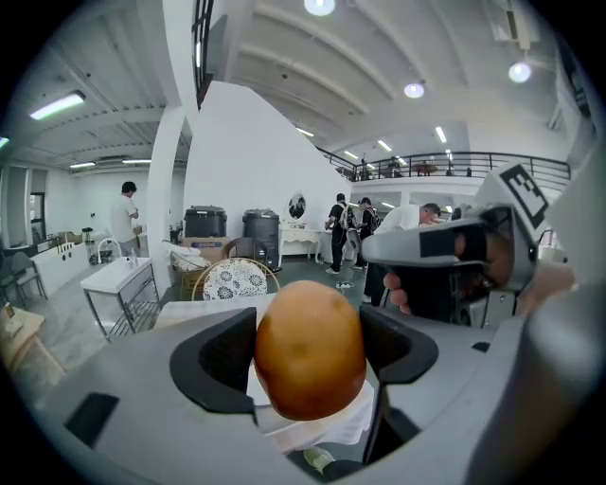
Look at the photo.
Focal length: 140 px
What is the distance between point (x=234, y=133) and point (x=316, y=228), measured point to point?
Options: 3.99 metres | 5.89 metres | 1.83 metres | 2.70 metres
2.70 metres
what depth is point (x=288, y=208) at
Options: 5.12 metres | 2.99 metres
2.99 metres
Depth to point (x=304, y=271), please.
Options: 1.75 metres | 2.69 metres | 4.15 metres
2.69 metres
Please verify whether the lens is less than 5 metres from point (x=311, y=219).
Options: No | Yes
Yes
